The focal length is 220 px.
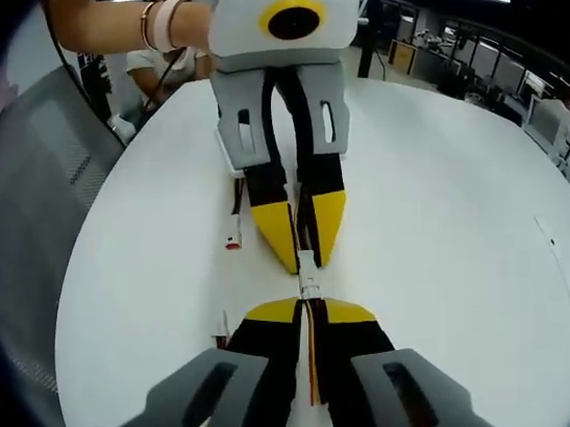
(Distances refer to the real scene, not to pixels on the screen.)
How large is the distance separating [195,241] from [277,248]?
0.227ft

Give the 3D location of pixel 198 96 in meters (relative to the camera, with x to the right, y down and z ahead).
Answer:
(-0.166, -0.213, 0.342)

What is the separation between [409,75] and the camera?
319.4cm

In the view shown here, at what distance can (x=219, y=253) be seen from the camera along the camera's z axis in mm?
149

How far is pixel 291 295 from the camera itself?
131 mm

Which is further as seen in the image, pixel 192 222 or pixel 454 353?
pixel 192 222

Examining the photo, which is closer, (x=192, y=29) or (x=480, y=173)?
(x=192, y=29)

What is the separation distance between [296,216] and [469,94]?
15.936 feet

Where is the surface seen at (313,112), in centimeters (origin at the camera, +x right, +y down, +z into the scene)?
(1.6, -5.8, 11.7)

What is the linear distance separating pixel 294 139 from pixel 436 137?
0.732 feet

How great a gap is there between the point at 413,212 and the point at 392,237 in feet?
0.127

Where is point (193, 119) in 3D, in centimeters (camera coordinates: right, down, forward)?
(-13.7, -13.4, 27.9)

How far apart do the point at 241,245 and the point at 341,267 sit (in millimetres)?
71

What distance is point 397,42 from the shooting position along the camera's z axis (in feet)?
9.784

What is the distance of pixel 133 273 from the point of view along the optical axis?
13.4 cm

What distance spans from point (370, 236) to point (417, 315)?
0.228ft

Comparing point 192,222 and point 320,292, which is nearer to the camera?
point 320,292

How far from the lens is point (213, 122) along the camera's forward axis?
0.887ft

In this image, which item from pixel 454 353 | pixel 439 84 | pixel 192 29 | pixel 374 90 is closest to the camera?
pixel 454 353

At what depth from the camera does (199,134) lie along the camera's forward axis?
24.9 centimetres

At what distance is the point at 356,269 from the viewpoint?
141mm

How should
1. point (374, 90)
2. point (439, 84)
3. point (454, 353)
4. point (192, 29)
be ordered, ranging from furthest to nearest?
point (439, 84), point (374, 90), point (192, 29), point (454, 353)

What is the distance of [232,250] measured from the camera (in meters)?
0.151
